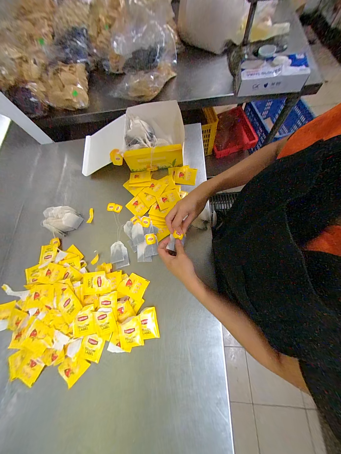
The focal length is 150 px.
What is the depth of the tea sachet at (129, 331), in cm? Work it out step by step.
Edge pixels: (128, 318), (133, 347)
Real size: about 7.4 cm
Size in pixels = sqrt((133 - 128)^2 + (347 - 318)^2) = 29 px
Distance = focal length * real size / size in pixels = 150 * 7.4 / 29 = 38.3 cm
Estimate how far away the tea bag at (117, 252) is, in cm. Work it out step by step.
Edge pixels: (117, 241), (117, 262)
Real size: about 6.3 cm
Size in pixels = 262 - 241 = 21 px
Distance = focal length * real size / size in pixels = 150 * 6.3 / 21 = 45.0 cm
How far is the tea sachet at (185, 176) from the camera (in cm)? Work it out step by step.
Edge pixels: (173, 175), (196, 175)
Real size: about 7.4 cm
Size in pixels = 196 - 173 = 23 px
Distance = focal length * real size / size in pixels = 150 * 7.4 / 23 = 48.3 cm
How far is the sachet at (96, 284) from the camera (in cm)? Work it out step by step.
Edge pixels: (82, 284), (110, 284)
Real size: about 7.4 cm
Size in pixels = 110 - 82 = 28 px
Distance = focal length * real size / size in pixels = 150 * 7.4 / 28 = 39.6 cm
